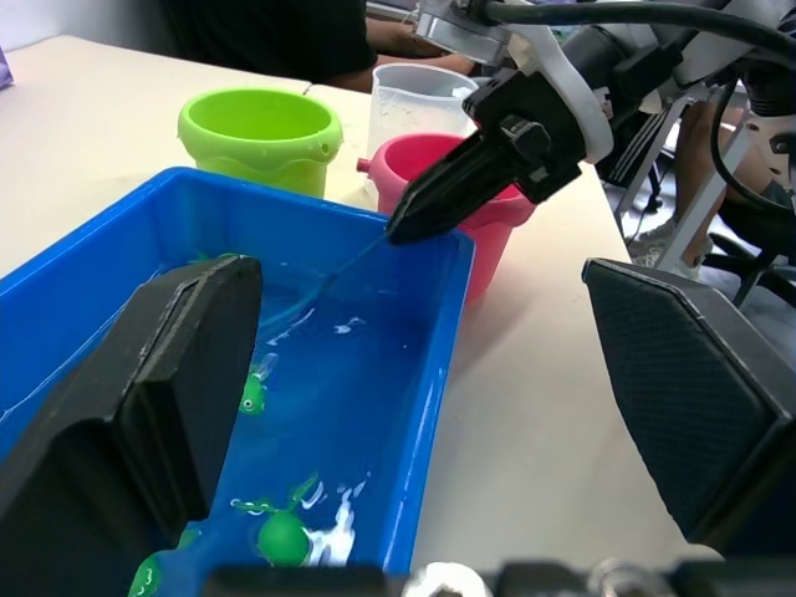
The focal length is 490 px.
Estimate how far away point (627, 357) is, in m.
0.084
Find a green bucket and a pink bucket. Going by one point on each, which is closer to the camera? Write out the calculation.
Green bucket: pixel (286, 127), depth: about 38.0 cm
Pink bucket: pixel (404, 156), depth: about 32.5 cm
Compare the depths: 32.5 < 38.0
Closer: pink bucket
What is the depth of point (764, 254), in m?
1.453
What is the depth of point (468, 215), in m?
0.230
